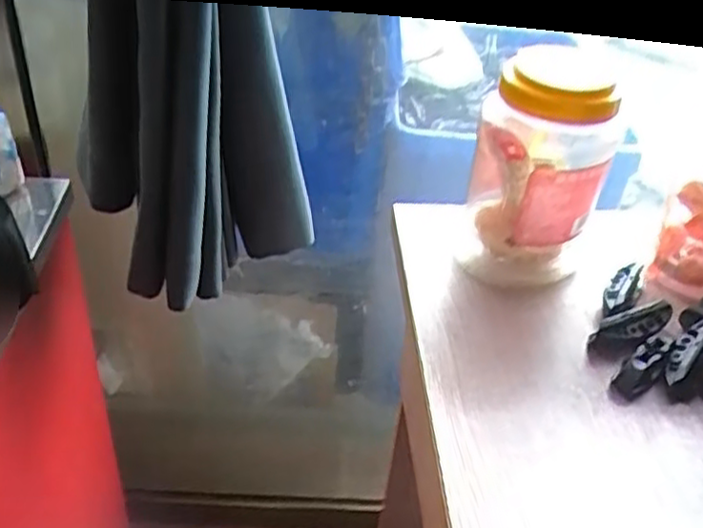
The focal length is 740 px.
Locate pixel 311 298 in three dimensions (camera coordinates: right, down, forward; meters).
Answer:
(-0.073, 0.062, 1.326)

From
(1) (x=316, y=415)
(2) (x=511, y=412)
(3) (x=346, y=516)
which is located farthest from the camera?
(1) (x=316, y=415)

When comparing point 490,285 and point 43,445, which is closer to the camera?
point 490,285

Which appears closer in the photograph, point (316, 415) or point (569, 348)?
point (569, 348)

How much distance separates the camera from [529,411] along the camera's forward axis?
490mm

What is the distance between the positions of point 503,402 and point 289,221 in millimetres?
291

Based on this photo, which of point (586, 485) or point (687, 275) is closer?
point (586, 485)

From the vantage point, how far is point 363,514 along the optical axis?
4.156 feet

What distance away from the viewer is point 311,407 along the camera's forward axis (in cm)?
138.8

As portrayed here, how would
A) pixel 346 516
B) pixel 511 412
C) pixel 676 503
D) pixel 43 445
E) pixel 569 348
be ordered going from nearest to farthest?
1. pixel 676 503
2. pixel 511 412
3. pixel 569 348
4. pixel 43 445
5. pixel 346 516

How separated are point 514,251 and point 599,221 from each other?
153mm

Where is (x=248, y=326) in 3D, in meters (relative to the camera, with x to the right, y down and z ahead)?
(-0.184, 0.111, 1.310)

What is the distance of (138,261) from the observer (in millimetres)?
669

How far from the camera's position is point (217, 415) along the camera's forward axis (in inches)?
56.08

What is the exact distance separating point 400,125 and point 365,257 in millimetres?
234

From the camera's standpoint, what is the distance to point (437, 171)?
1117 millimetres

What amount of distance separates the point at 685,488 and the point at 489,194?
265 mm

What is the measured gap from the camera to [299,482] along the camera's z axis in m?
1.433

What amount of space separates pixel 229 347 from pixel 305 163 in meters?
0.497

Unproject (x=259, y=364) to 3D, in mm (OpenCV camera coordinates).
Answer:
(-168, 184, 1344)

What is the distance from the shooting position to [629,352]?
520 mm

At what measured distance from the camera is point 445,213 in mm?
652

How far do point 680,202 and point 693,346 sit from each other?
0.120 m
